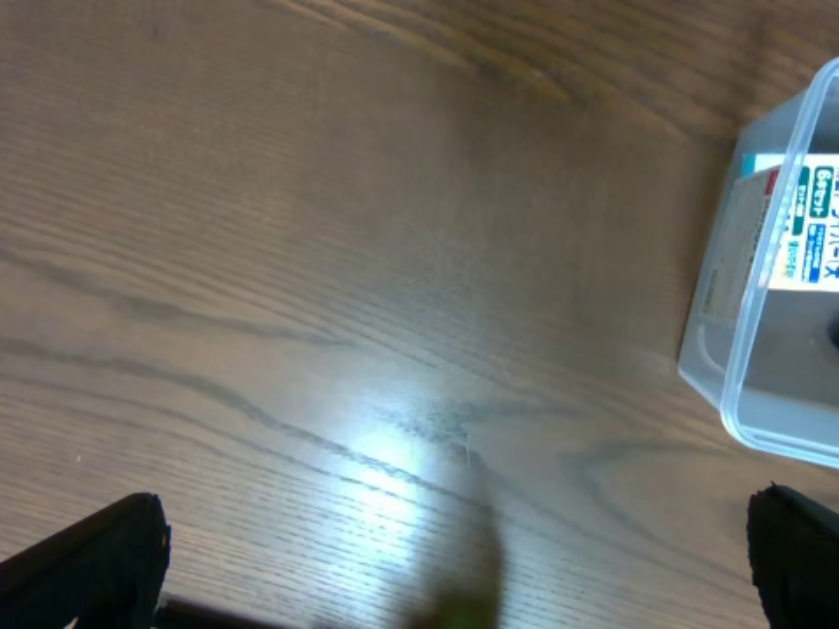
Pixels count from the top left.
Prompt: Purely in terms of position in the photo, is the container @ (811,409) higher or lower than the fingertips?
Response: Higher.

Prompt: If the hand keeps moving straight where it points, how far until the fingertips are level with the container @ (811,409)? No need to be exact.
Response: 23 cm.

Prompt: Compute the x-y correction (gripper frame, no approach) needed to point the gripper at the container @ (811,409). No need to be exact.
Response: Right 22 cm and down 14 cm.

